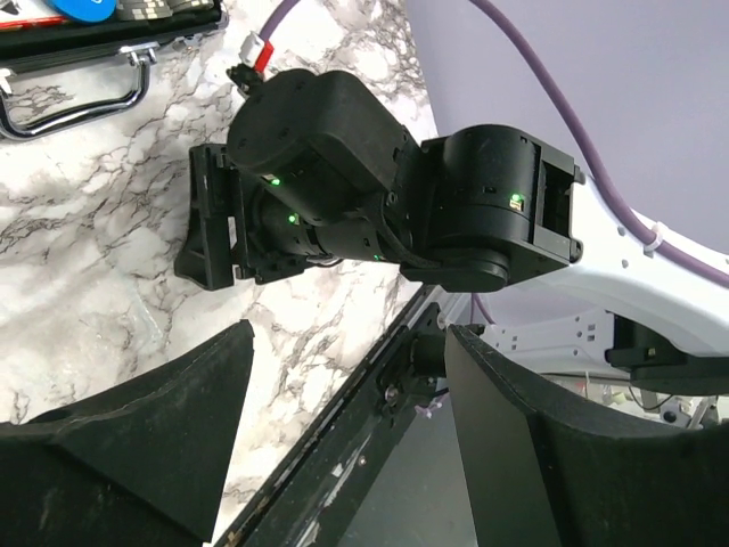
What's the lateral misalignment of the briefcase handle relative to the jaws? Left by 16.0 cm.
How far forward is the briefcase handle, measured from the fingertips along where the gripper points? 25.1 cm.
